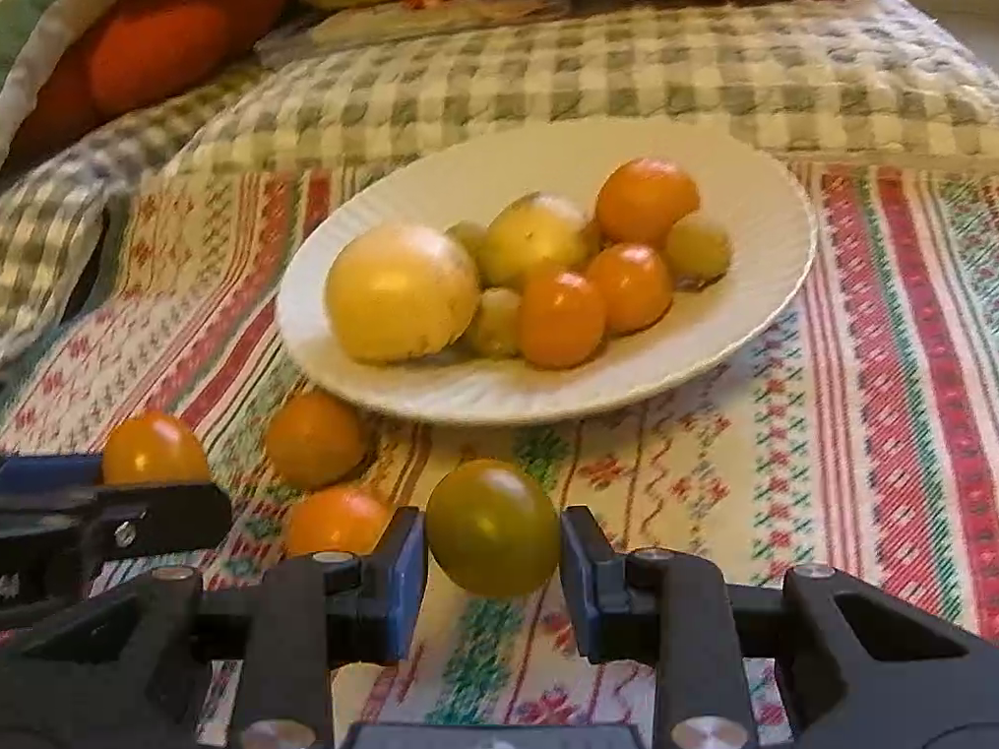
- Could you check which is nearer to the camera, the white ribbed plate or the large yellow fruit at (401, 291)?
- the large yellow fruit
- Looking at the picture, what's the actual width of the large yellow fruit at (401, 291), in cm?
- 5.5 centimeters
